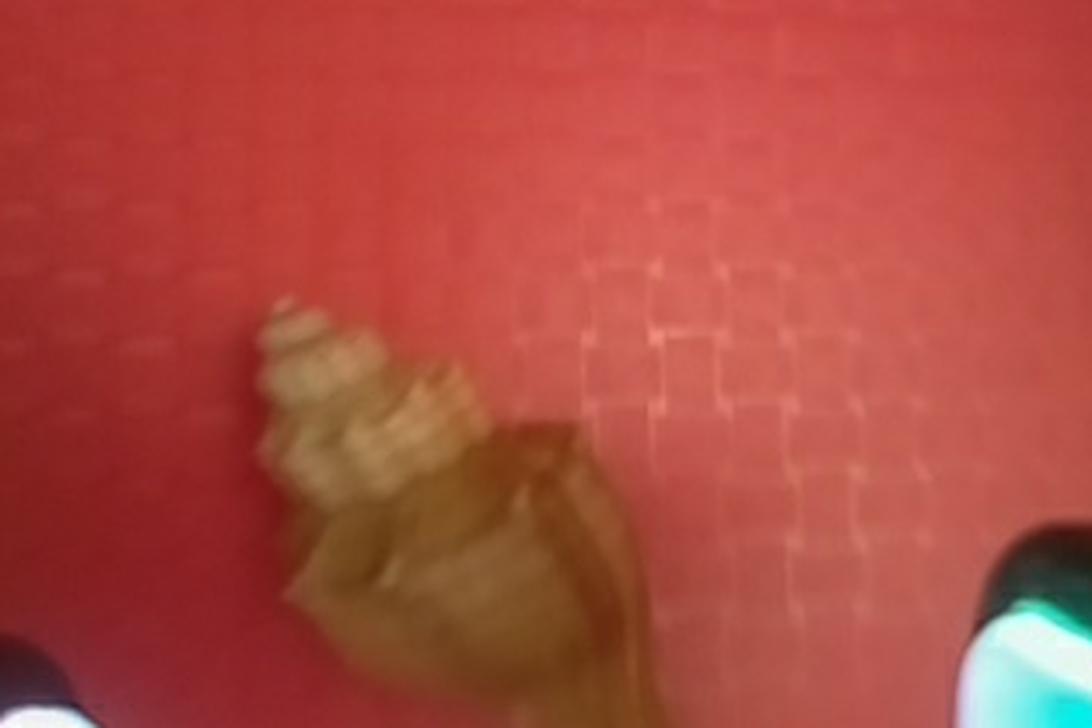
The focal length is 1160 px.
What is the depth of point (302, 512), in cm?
11.5
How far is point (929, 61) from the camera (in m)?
0.15
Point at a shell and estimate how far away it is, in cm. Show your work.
Pixel: (463, 561)
Opposite edges: (458, 694), (606, 482)
Size in the image = √((606 − 458)² + (694 − 482)²) = 259 px
Real size ≈ 2.5 cm
Distance = focal length × real size / size in the image = 1160 × 2.5 / 259 = 11.2 cm
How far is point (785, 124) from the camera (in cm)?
14.8
